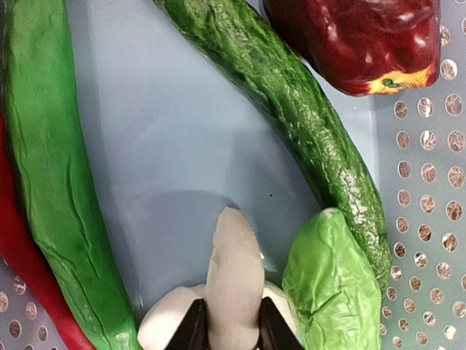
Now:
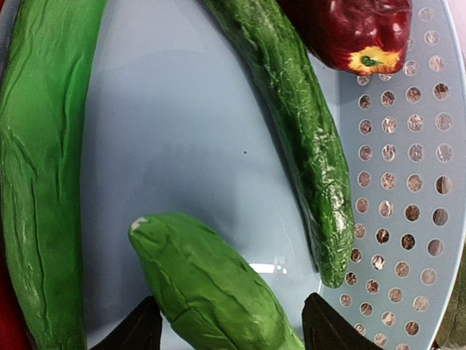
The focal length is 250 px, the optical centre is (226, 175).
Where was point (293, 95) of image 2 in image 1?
[315, 145]
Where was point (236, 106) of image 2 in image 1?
[262, 155]
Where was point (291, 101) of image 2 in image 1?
[313, 152]
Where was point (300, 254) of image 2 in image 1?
hidden
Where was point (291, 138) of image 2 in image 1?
[319, 184]
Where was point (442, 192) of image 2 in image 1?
out of view
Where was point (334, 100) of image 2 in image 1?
[373, 110]
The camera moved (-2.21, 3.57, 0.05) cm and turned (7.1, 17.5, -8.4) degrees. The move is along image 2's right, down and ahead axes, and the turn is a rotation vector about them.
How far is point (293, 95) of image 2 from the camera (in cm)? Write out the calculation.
In image 1: (315, 145)
Lens distortion: too large to triangulate
Estimated depth ≈ 9.5 cm
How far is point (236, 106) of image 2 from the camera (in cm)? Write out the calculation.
In image 1: (262, 155)
Lens distortion: small
With the camera's turn undone = (262, 155) rotated by (-7.1, -17.5, 8.4) degrees = (185, 186)
Shift in y = 186 − 106 = 80 px
Pixels from centre = 186 − 175 = 11 px
Depth = (focal length × move down − pixels from centre × move ahead) ÷ shift = (250 × 3.57 − 11 × 0.05) ÷ 80 = (892.5 − 0.55) ÷ 80 = 891.95 ÷ 80 = 11.1 cm
